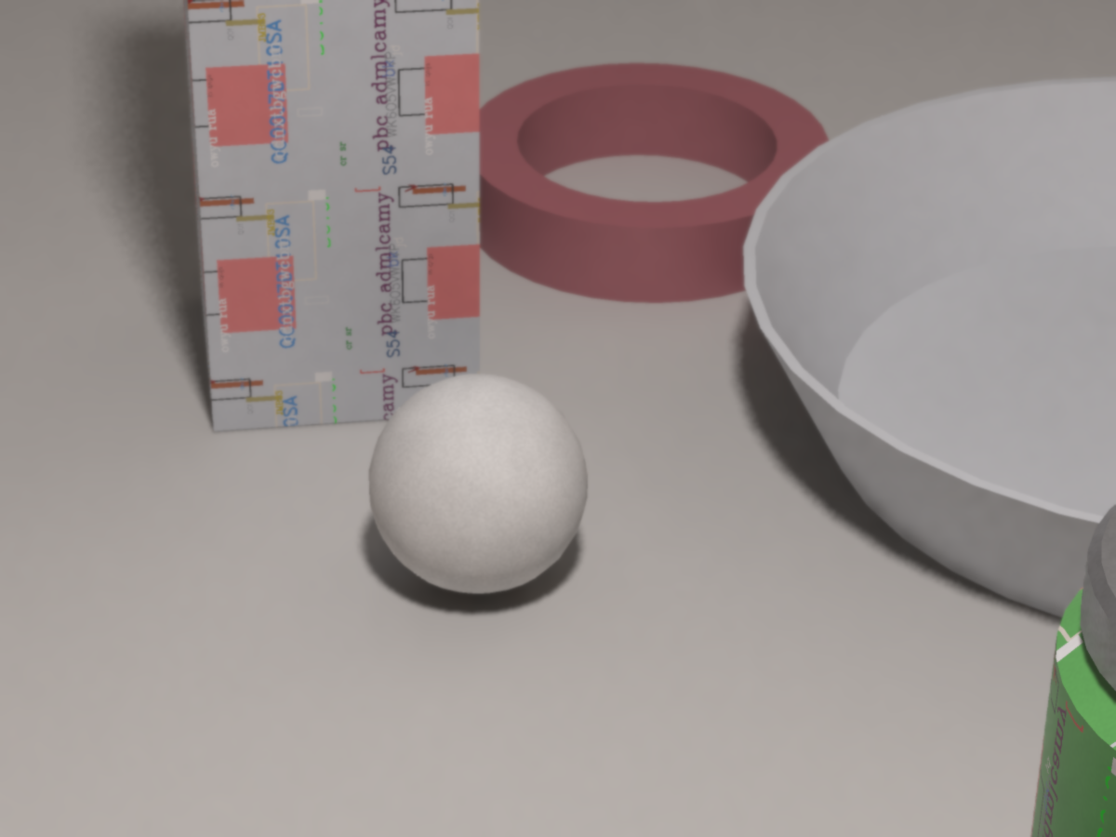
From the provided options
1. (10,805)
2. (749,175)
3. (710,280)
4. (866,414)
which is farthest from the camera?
(749,175)

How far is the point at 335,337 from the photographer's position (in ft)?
2.408

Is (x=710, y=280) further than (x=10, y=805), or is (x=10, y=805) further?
(x=710, y=280)

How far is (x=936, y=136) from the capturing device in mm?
812

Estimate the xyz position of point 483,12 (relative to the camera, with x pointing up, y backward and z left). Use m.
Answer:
(0.137, -0.970, 0.025)

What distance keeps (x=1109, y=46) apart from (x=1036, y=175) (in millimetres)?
149

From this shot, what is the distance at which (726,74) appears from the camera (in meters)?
0.875

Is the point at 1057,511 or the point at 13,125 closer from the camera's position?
the point at 1057,511

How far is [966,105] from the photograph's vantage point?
32.12 inches

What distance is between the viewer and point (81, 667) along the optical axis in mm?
659

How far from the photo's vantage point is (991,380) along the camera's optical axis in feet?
2.505

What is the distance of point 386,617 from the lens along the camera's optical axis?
2.220 feet

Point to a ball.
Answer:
(478,484)

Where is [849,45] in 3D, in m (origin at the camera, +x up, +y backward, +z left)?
(0.124, -0.952, -0.097)

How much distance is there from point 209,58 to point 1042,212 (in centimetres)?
26.3

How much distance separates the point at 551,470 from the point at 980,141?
21.9 centimetres

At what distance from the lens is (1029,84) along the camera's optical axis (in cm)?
82.4

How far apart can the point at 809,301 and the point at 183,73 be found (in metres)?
0.263
